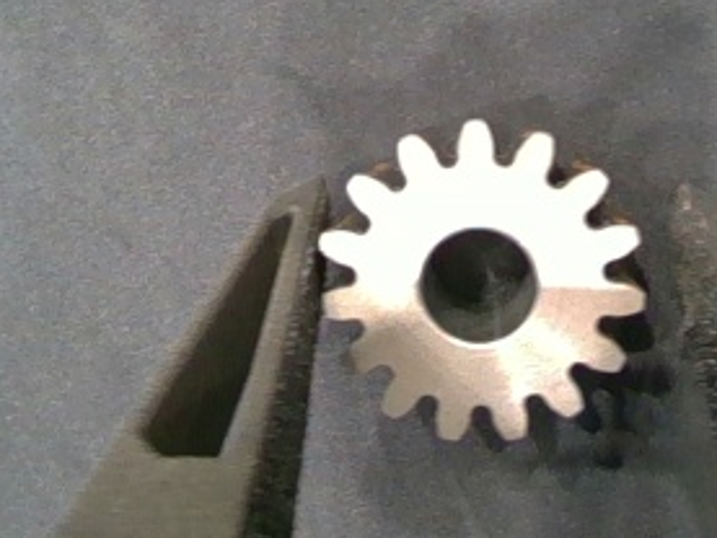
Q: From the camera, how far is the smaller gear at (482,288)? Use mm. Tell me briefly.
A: Maybe 125 mm.
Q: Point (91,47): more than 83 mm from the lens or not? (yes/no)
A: yes
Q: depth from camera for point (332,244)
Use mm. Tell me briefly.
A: Depth: 105 mm.
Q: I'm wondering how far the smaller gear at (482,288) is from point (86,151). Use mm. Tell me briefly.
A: approx 66 mm
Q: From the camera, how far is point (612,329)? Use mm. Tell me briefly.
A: That's 129 mm.
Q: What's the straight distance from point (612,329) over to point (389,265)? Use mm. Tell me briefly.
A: roughly 45 mm
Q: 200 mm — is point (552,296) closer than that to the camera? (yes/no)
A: yes
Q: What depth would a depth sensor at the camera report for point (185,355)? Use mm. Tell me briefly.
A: It's 89 mm away.
